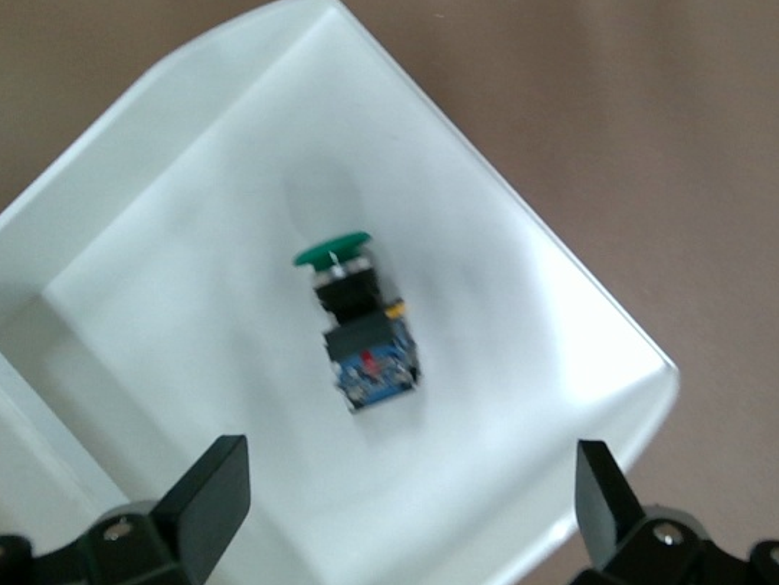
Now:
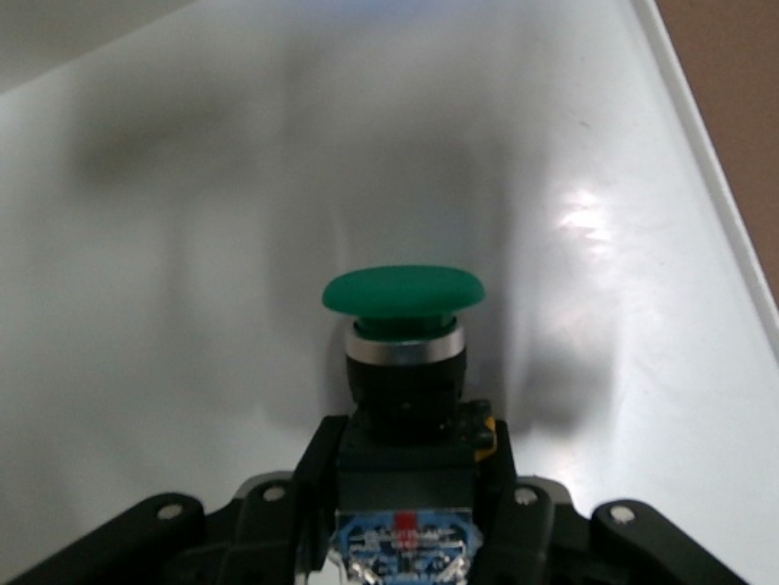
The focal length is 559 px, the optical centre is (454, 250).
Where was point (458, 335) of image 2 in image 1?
[364, 259]
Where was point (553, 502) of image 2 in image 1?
on the gripper
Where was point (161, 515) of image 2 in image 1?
on the gripper
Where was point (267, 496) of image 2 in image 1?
on the gripper
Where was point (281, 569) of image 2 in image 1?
on the gripper
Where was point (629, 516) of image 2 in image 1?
on the gripper
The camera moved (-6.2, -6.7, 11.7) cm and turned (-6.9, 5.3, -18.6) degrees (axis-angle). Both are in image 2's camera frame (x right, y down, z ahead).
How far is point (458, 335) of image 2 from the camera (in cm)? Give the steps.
Same point in image 1: (364, 259)
Lens distortion: small
With the camera's turn undone = (364, 259) rotated by (6.9, -5.3, 18.6) degrees = (323, 154)
Disparity in y = 154 - 335 = -181 px
Pixels from centre = 154 - 250 = -96 px
Depth = (focal length * move down - pixels from centre * move ahead) / disparity = (559 * (-6.7) - (-96) * 11.7) / (-181) = (-3745.3 - (-1123.2)) / (-181) = -2622.1 / (-181) = 14.5 cm
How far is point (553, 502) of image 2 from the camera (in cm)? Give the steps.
Same point in image 1: it moves with the camera, so can't triangulate
Estimated depth ~ 11.7 cm
